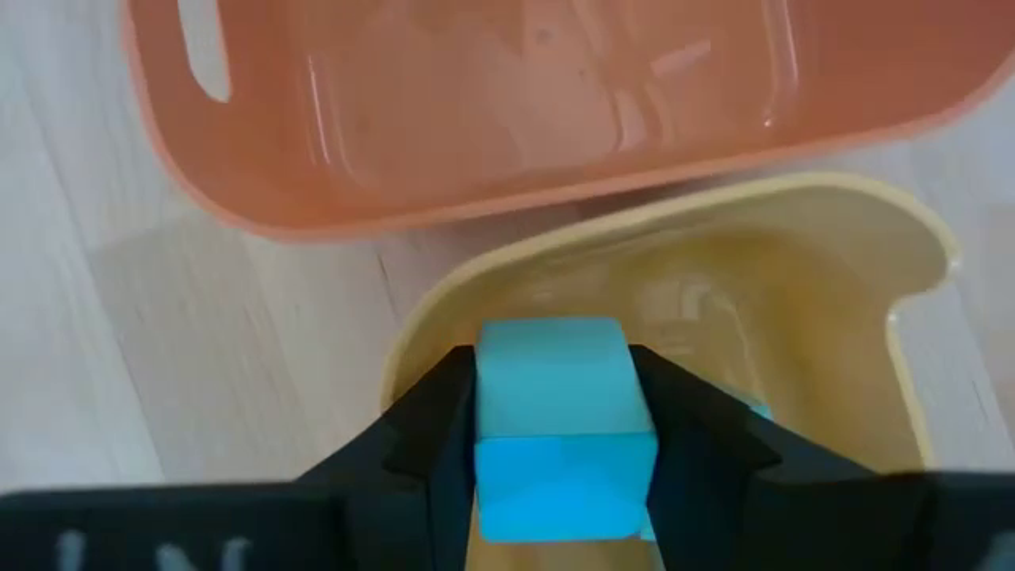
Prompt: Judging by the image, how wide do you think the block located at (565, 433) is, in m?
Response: 0.027 m

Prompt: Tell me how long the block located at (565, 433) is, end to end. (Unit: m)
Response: 0.039 m

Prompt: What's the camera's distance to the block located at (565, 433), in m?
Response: 0.079 m

